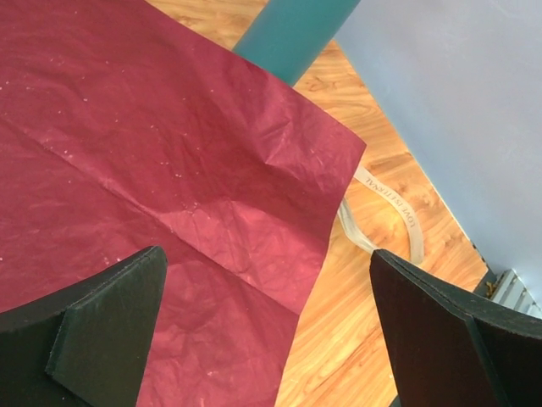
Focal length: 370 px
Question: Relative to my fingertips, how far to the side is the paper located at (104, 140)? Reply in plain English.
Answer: The left/right gap between the gripper fingers and the paper located at (104, 140) measures 16.2 cm to the left.

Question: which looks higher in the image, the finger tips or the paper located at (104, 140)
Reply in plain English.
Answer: In the image, the paper located at (104, 140) appears higher than the finger tips.

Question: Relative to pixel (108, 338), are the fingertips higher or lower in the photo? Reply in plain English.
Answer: In the photo, the fingertips appear higher than pixel (108, 338).

